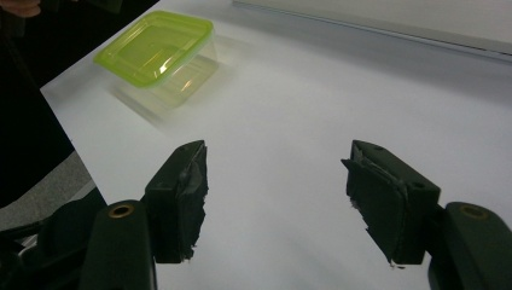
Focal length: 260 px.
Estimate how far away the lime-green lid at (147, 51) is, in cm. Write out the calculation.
Real span ~ 11.1 cm
Endpoints: (118, 75), (192, 17)
Span in pixels = sqrt((192 - 118)**2 + (75 - 17)**2) = 94 px
Distance from the camera = focal length * real span / span in pixels = 260 * 11.1 / 94 = 30.7 cm
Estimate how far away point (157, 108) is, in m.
0.32
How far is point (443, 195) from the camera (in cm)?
17.0
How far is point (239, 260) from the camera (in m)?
0.19
